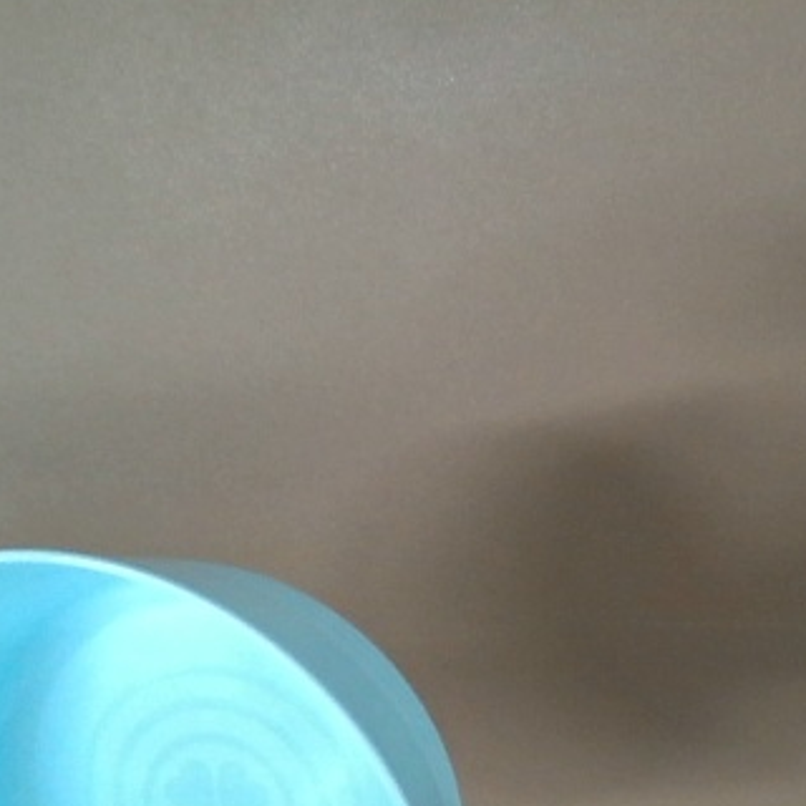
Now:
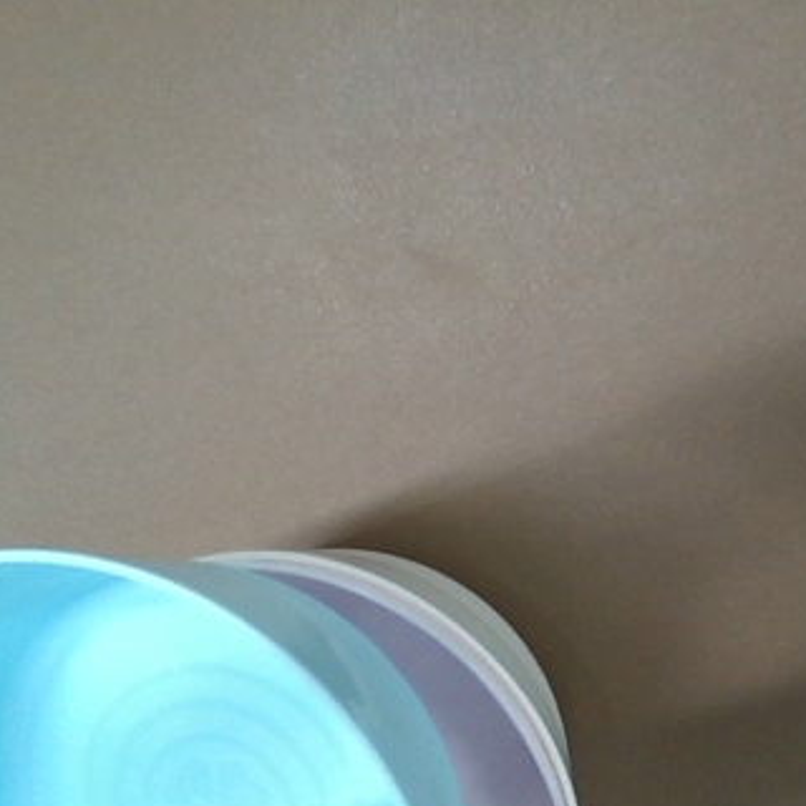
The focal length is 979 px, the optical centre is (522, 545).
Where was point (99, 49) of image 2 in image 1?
out of view
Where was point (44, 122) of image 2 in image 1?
out of view
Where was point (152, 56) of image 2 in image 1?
out of view
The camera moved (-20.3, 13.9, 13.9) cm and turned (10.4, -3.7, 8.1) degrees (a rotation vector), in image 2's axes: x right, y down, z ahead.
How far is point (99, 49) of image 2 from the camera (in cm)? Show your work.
Match in image 1: out of view, so can't triangulate
Depth by eye: about 21.3 cm
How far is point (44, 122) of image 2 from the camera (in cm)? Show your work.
Match in image 1: out of view, so can't triangulate
Depth by eye: about 22.0 cm
